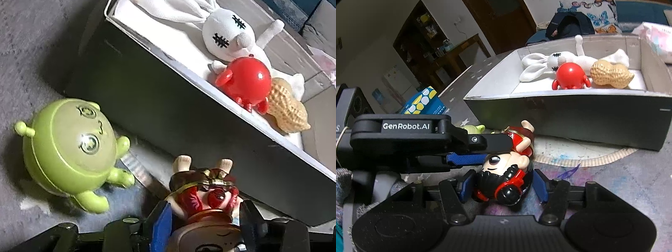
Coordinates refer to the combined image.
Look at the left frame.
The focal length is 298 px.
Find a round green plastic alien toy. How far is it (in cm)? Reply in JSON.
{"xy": [73, 149], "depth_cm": 12.1}
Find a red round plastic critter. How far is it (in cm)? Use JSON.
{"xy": [246, 82], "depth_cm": 26.9}
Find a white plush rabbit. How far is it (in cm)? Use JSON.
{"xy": [212, 16], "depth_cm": 28.9}
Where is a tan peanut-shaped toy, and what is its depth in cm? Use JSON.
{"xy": [288, 112], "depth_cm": 31.8}
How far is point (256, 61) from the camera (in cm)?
27.5
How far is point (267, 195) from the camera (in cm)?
24.8
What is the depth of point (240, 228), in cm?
14.7
